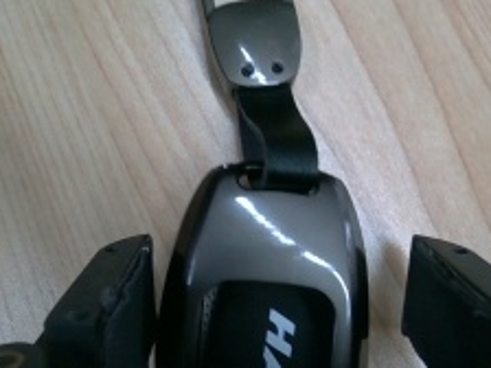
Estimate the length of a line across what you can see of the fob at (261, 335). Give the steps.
True size: about 3.7 cm
Edges: (161, 332), (365, 340)
Size in pixels = sqrt((365 - 161)^2 + (340 - 332)^2) = 204 px
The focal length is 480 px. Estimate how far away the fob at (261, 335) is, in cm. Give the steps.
Depth = focal length * true size / size in pixels = 480 * 3.7 / 204 = 8.7 cm
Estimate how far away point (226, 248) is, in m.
0.083
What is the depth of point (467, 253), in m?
0.083
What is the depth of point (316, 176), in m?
0.092
